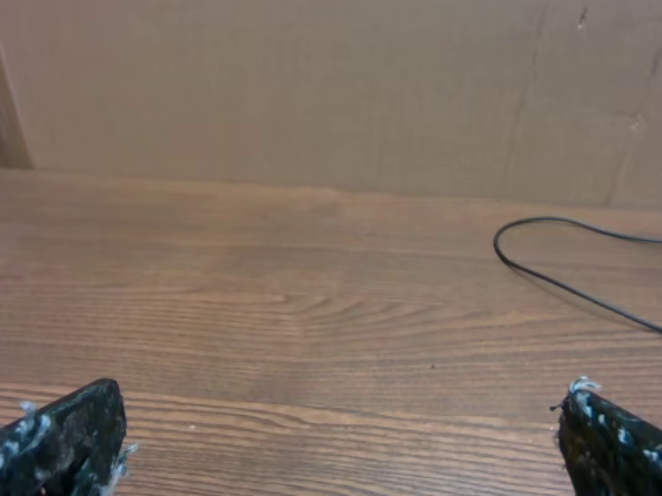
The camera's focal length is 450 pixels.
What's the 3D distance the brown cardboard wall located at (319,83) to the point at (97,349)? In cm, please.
Approx. 39.3 cm.
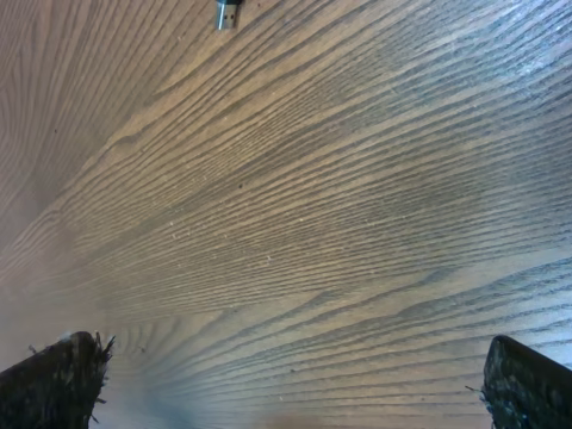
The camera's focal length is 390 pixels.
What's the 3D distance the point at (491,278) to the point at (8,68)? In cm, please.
Approx. 46.0 cm.
